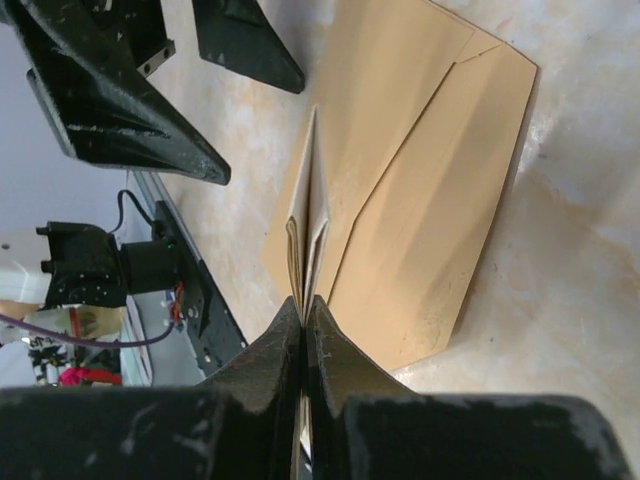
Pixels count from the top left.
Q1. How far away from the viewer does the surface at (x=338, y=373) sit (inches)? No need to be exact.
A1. about 3 inches

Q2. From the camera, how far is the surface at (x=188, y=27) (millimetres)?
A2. about 439 millimetres

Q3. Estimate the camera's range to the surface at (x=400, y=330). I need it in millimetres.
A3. about 224 millimetres

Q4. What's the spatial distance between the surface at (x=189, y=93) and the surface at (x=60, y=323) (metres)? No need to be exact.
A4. about 0.66 metres

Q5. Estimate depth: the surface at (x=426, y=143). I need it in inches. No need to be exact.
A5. about 8 inches

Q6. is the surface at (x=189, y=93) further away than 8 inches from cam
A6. yes

